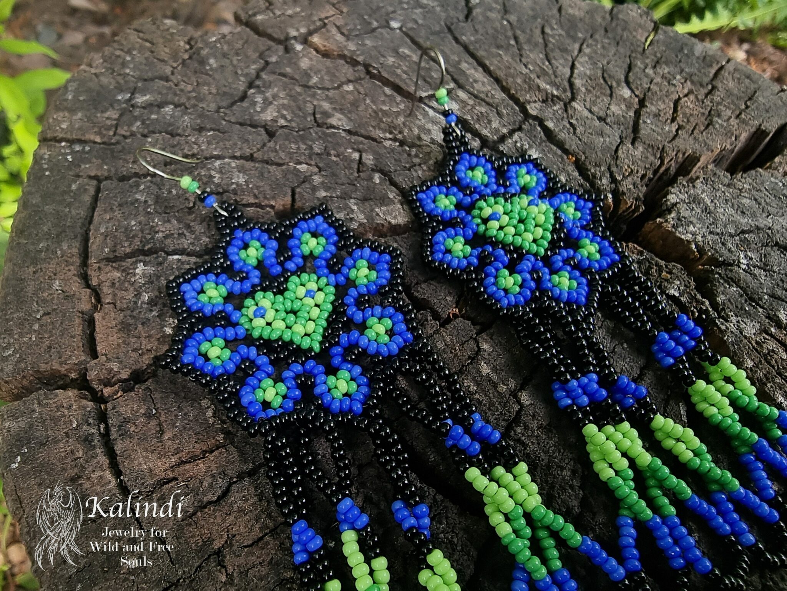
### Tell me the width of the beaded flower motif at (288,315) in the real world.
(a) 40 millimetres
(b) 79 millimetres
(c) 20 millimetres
a

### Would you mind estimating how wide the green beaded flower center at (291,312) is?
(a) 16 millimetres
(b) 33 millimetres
a

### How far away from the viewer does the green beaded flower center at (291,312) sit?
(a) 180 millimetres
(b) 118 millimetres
b

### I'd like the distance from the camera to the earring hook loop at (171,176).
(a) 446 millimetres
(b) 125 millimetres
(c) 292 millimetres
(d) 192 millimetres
b

